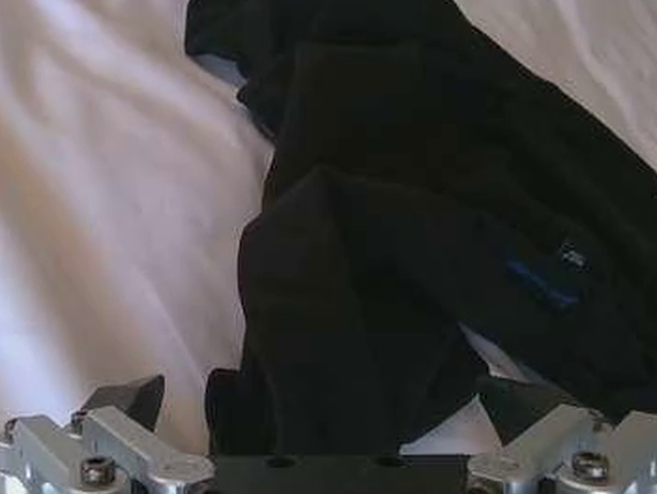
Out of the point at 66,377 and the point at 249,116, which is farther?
the point at 249,116

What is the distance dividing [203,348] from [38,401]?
2.66 inches

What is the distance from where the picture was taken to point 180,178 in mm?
340

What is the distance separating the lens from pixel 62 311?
263 millimetres

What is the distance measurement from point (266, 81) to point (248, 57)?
0.04 m

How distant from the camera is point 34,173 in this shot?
301mm

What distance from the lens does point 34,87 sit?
34.0 centimetres

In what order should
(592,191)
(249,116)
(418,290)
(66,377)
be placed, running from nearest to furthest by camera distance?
(66,377) → (418,290) → (249,116) → (592,191)

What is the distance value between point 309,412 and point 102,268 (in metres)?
0.10

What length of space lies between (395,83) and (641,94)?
1.587 feet

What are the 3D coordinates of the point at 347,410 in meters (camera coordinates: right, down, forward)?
(0.006, 0.056, 0.256)

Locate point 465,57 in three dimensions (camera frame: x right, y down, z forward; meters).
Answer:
(0.093, -0.131, 0.509)

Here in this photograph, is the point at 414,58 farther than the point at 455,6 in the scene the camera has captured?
No

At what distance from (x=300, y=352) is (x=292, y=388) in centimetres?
1.3

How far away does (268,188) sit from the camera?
332 millimetres

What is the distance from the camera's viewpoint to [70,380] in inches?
9.60

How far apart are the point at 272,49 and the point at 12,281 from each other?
217mm

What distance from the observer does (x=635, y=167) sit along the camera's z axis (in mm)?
594

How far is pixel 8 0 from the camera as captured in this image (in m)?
0.38

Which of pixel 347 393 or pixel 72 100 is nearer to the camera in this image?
pixel 347 393

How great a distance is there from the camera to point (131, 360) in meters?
0.27

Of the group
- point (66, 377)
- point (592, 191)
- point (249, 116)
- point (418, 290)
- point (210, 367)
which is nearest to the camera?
point (66, 377)

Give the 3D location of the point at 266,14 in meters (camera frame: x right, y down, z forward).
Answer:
(-0.037, -0.138, 0.432)
